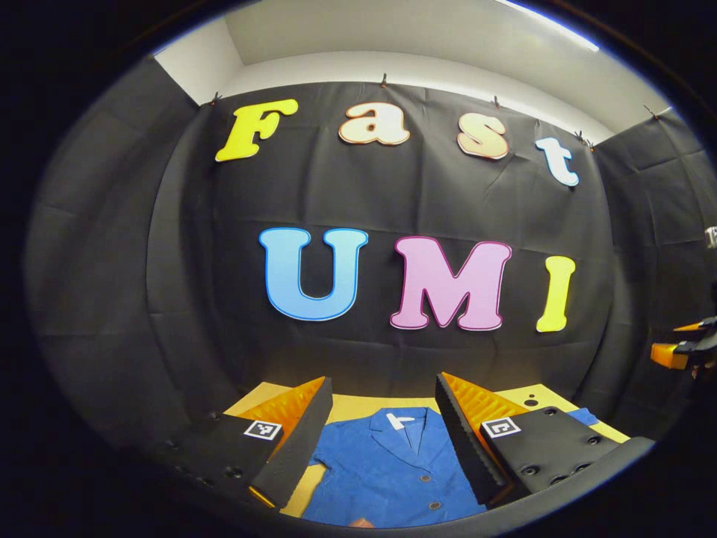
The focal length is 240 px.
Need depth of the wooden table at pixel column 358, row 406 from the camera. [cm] About 63.0 centimetres.
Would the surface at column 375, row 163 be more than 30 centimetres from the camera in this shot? Yes.
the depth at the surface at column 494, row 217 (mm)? About 608 millimetres.
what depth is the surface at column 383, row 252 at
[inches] About 25.7 inches.
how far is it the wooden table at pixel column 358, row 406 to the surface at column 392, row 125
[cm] About 100.6 centimetres.
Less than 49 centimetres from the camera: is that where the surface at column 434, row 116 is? No.
